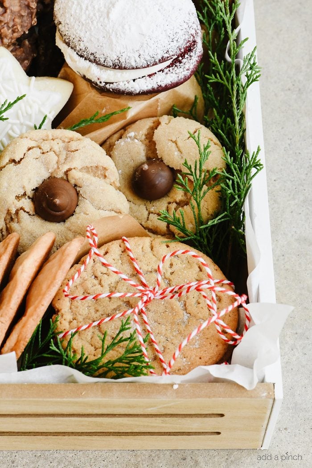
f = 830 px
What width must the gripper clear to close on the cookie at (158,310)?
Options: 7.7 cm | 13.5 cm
7.7 cm
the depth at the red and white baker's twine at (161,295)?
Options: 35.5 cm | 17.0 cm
35.5 cm
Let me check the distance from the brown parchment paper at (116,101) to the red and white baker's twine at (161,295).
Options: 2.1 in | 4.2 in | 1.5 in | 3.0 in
4.2 in
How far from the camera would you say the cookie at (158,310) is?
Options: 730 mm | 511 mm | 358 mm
358 mm
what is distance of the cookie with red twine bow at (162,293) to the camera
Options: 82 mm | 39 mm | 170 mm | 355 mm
355 mm
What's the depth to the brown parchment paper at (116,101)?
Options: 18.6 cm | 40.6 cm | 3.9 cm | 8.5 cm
40.6 cm
